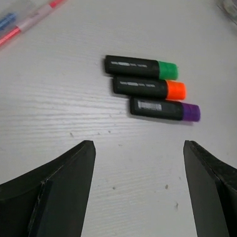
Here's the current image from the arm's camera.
How far left/right must the TCP travel to sit in line with the pink-red pen @ (28, 21)?
A) left by 12.0 centimetres
B) right by 12.0 centimetres
Answer: A)
camera to the pink-red pen @ (28, 21) distance pls
A) 3.8 centimetres
B) 7.2 centimetres
C) 13.6 centimetres
D) 25.7 centimetres
Answer: D)
